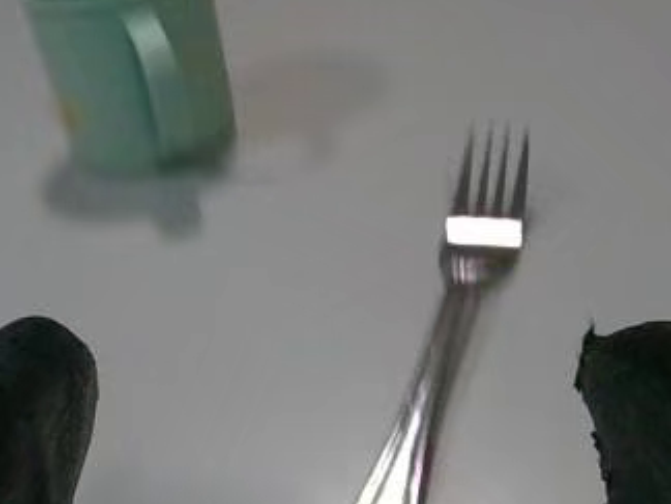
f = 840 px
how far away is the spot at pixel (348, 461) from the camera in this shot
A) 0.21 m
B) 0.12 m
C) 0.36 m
A)
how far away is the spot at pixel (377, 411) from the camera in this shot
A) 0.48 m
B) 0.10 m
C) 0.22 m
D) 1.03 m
C)
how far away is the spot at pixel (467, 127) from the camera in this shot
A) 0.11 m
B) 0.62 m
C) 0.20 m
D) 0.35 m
D)
